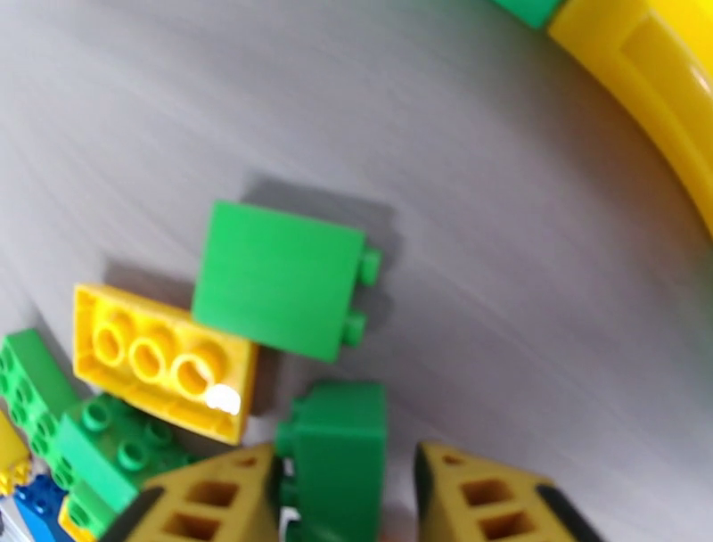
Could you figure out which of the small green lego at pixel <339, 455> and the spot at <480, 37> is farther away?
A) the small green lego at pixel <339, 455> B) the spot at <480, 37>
B)
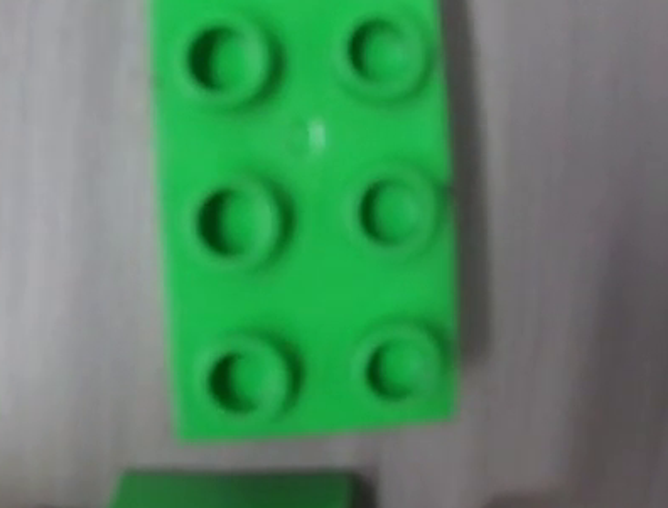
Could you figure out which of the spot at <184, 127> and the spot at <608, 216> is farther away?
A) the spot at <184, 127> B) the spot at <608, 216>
B)
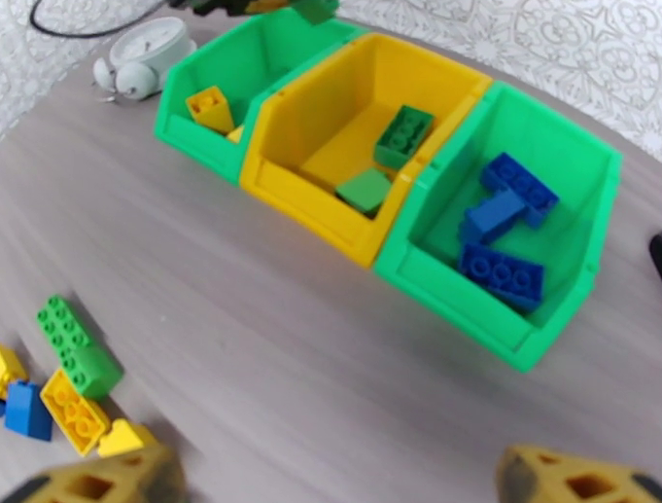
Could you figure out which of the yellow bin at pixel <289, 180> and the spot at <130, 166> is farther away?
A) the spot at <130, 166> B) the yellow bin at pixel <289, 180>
A)
